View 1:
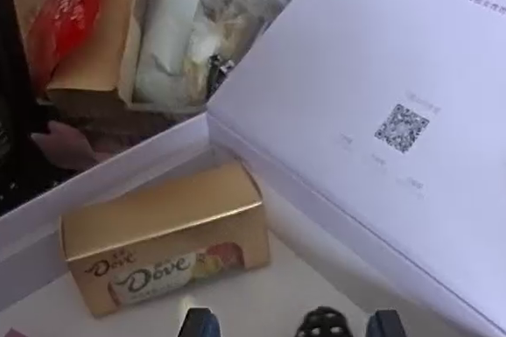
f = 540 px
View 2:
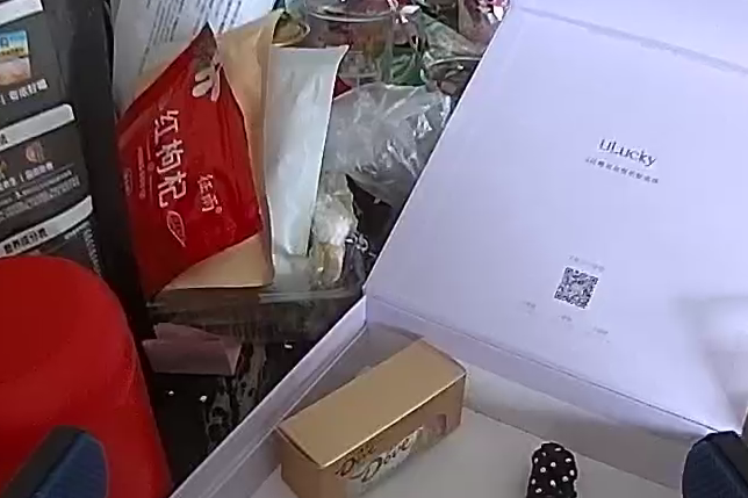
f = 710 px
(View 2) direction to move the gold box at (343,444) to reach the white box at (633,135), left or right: right
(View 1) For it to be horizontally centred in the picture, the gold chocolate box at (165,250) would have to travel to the right.
